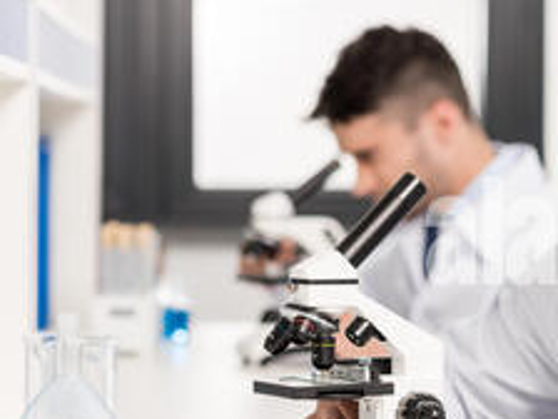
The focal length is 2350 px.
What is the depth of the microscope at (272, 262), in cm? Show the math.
Edge pixels: (343, 162), (238, 343)
Actual size ≈ 24.8 cm
Size in pixels = √((343 − 238)² + (343 − 162)²) = 209 px
Distance = focal length × actual size / size in pixels = 2350 × 24.8 / 209 = 278.9 cm
